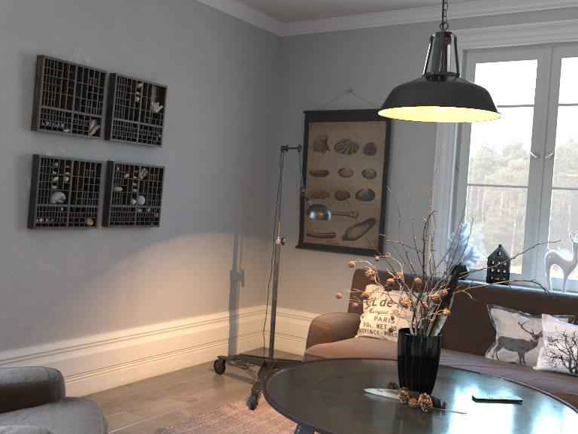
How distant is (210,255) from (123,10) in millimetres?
1890

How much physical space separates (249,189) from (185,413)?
6.98 feet

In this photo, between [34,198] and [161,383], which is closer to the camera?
[34,198]

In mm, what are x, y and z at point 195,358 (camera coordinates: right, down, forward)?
(-695, 1053, 4935)

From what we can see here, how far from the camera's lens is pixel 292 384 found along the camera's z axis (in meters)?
2.86

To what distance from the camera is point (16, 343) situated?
143 inches

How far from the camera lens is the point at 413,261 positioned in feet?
16.6

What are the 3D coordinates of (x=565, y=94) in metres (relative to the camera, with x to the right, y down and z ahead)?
(1.84, -0.82, 4.55)

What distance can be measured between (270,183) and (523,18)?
2316 mm

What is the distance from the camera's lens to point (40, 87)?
3.58 metres

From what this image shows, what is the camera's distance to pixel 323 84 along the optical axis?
17.9 feet

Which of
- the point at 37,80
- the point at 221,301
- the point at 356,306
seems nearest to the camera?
the point at 356,306

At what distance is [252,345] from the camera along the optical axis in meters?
5.56

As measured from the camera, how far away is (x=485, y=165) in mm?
4821

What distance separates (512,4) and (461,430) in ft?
10.7

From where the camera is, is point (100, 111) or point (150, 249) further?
point (150, 249)

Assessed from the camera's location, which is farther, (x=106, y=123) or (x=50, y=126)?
(x=106, y=123)

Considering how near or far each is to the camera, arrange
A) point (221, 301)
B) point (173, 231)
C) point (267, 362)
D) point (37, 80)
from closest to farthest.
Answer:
point (37, 80), point (267, 362), point (173, 231), point (221, 301)

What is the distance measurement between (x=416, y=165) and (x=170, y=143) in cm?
184

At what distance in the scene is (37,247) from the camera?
3.71 m

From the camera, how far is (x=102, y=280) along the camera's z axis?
13.6 feet

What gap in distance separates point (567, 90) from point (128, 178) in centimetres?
296

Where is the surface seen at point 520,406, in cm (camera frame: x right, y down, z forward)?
(95, 78, 280)
